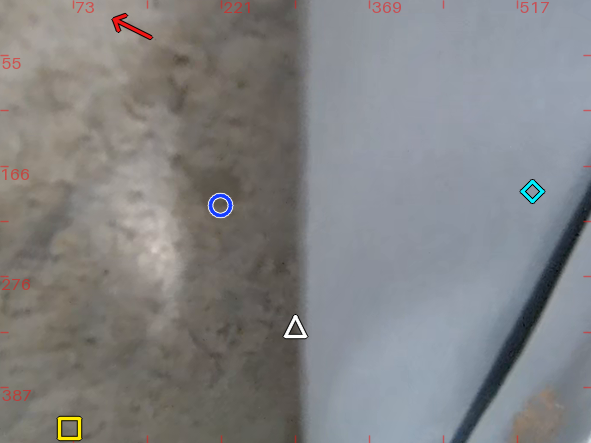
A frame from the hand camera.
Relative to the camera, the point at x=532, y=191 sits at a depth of 9.2 centimeters.
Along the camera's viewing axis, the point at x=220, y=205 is 6.6 centimeters out.
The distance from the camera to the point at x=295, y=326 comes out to 8.0 centimeters.
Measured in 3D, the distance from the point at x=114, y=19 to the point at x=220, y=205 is 2.2 centimeters.
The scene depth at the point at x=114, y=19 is 5.2 centimeters.
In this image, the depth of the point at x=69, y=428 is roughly 6.9 centimeters.
